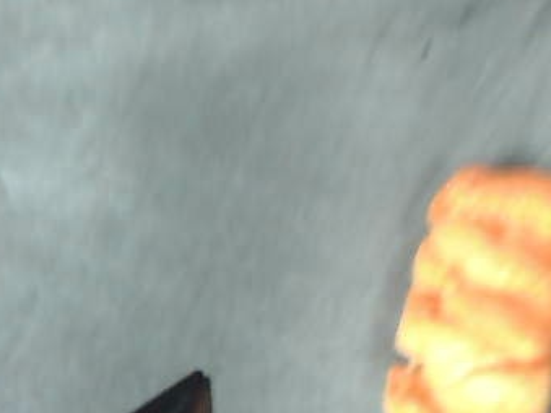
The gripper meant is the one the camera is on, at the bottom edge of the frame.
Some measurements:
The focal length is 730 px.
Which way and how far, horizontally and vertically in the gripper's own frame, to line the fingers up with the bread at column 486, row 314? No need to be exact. To line the gripper up with the bread at column 486, row 314 in its own frame, it should move 3 centimeters right and 5 centimeters down.
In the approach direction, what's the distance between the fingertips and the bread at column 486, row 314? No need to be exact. The bread at column 486, row 314 lies ahead of the gripper tips, along the gripper axis, by 11 centimeters.
